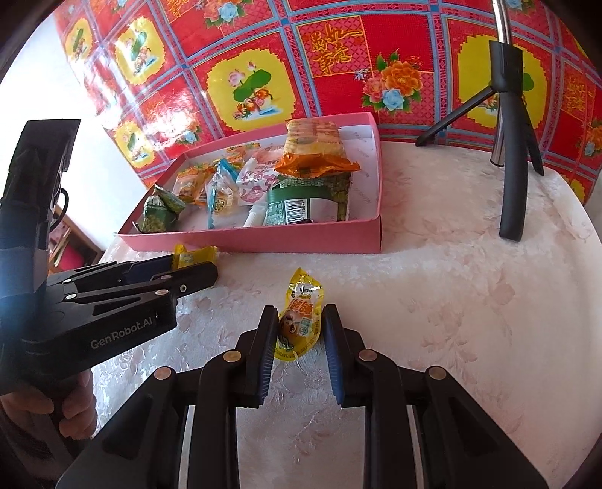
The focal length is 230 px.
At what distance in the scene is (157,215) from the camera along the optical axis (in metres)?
0.202

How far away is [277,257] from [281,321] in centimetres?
6.1

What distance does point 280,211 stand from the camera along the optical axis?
0.145 meters

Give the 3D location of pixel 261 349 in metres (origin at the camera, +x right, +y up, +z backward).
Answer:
(-0.015, -0.037, -0.081)

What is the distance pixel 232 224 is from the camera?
19.9cm

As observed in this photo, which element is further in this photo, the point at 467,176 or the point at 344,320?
the point at 467,176

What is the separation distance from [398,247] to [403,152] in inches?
4.89

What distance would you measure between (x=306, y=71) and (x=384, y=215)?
0.174 meters

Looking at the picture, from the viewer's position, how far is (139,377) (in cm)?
12.8

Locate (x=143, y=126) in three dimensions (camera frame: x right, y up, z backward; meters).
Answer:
(-0.280, 0.220, -0.291)

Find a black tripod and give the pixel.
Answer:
(511, 169)

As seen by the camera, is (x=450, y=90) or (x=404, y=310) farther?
(x=450, y=90)

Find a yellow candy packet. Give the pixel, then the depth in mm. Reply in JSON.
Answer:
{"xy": [193, 255], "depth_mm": 163}

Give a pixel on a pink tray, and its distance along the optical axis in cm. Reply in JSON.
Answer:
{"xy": [263, 240], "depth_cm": 15.4}

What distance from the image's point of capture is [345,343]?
0.084 m

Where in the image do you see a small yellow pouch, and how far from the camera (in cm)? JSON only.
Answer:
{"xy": [299, 323], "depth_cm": 10.9}

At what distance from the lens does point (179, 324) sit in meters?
0.150

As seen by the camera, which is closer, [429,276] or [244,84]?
[429,276]

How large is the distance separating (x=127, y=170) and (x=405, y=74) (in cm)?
57.3

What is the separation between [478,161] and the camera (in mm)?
173

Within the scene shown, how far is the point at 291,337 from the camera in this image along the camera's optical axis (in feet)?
0.353
